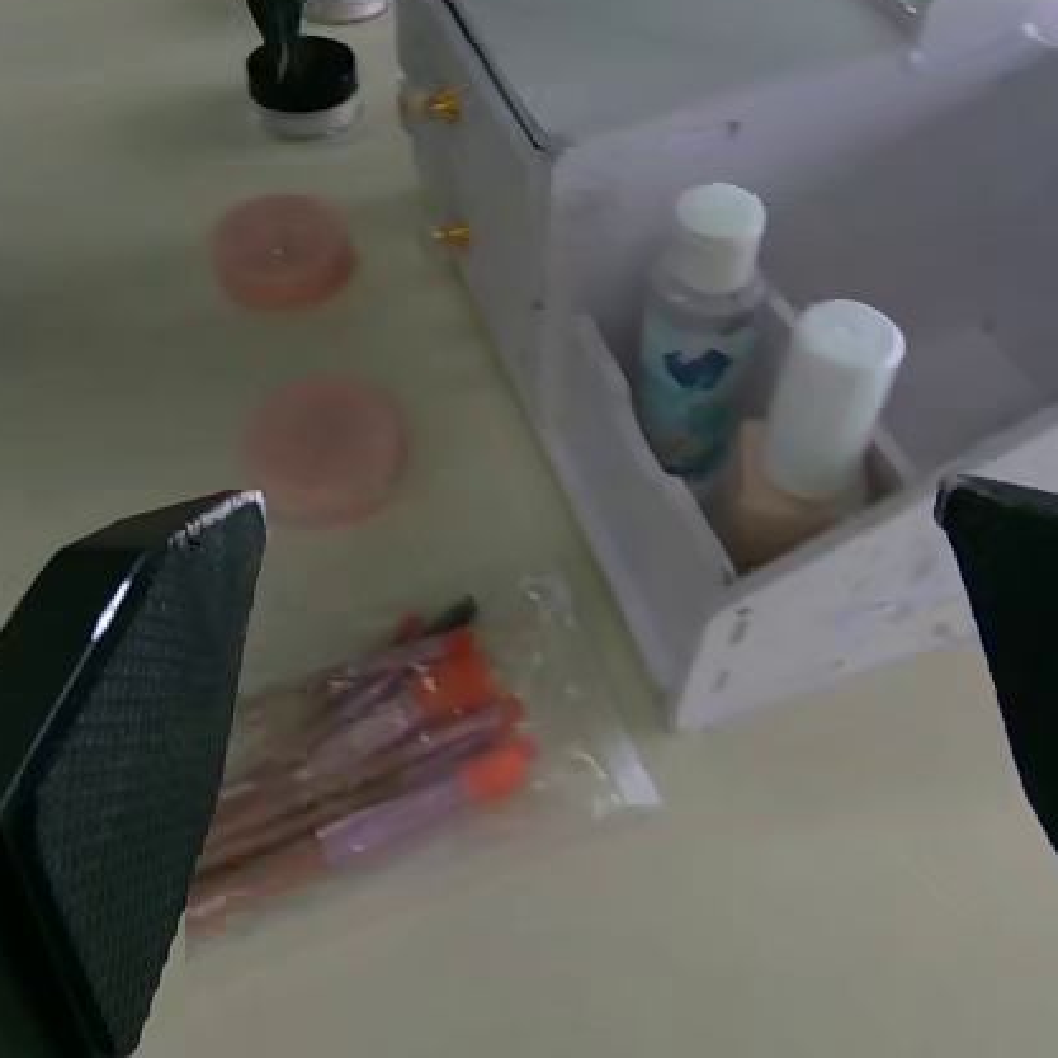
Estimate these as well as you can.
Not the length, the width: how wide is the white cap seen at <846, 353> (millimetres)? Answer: 24 mm
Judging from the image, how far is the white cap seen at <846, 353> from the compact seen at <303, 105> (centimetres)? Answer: 31.6 cm
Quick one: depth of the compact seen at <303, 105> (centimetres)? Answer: 45.0 cm
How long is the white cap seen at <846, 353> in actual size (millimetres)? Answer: 48 mm
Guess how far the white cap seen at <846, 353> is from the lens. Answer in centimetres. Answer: 21.6 cm
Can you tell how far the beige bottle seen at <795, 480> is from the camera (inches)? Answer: 9.4 in
